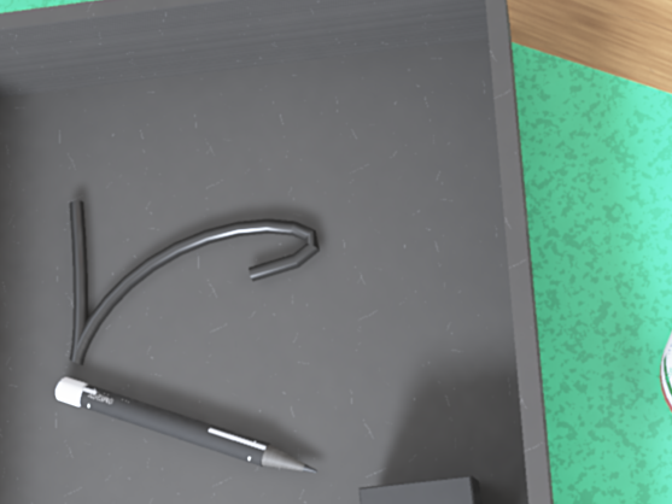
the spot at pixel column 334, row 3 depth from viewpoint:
20.2 inches
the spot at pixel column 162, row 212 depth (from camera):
22.3 inches
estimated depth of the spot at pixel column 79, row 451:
21.6 inches
